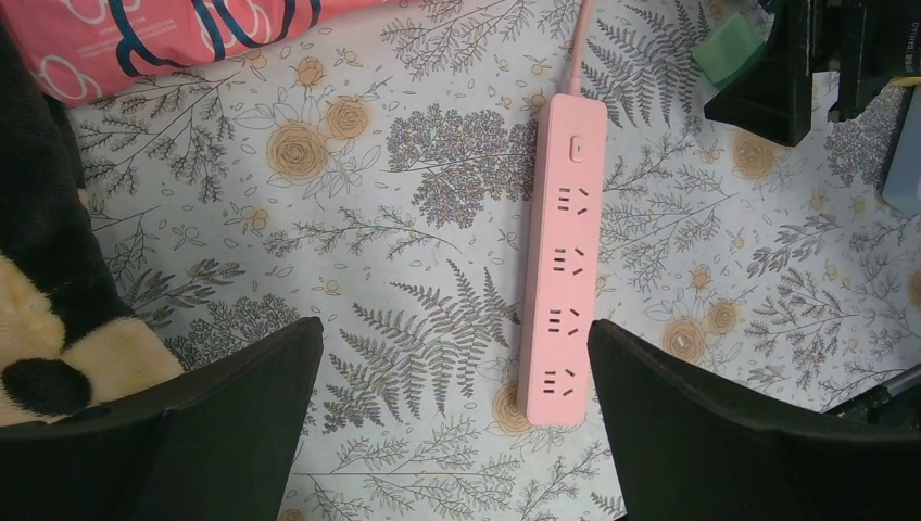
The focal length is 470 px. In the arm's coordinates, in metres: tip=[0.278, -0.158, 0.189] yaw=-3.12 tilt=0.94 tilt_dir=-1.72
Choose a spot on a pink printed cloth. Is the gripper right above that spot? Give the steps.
Pink printed cloth: pixel (93, 43)
Going straight down, the gripper lands at: (399, 305)
Offset right in the picture ~ -0.168 m
Offset up in the picture ~ 0.141 m
Picture right, in the arm's axes = (cos(yaw), sin(yaw)) = (cos(-3.12), sin(-3.12)) = (-1.000, -0.022)
Picture up, in the arm's axes = (-sin(yaw), cos(yaw)) = (0.022, -1.000)
Move = offset right * picture right + offset up * picture up = -0.168 * (-1.000, -0.022) + 0.141 * (0.022, -1.000) = (0.171, -0.137) m
Target = tip + move = (0.278, -0.158) + (0.171, -0.137) = (0.449, -0.295) m
Distance to move = sqrt(0.171**2 + (-0.137)**2) = 0.219 m
Lined up (within 0.02 m)? 0.219 >= 0.02, so no
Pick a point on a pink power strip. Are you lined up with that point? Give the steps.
Pink power strip: pixel (573, 116)
Going straight down, the gripper lands at: (399, 305)
Offset right in the picture ~ 0.117 m
Offset up in the picture ~ 0.132 m
Picture right, in the arm's axes = (cos(yaw), sin(yaw)) = (cos(-3.12), sin(-3.12)) = (-1.000, -0.022)
Picture up, in the arm's axes = (-sin(yaw), cos(yaw)) = (0.022, -1.000)
Move = offset right * picture right + offset up * picture up = 0.117 * (-1.000, -0.022) + 0.132 * (0.022, -1.000) = (-0.114, -0.135) m
Target = tip + move = (0.278, -0.158) + (-0.114, -0.135) = (0.164, -0.293) m
Distance to move = sqrt((-0.114)**2 + (-0.135)**2) = 0.177 m
Lined up (within 0.02 m)? 0.177 >= 0.02, so no
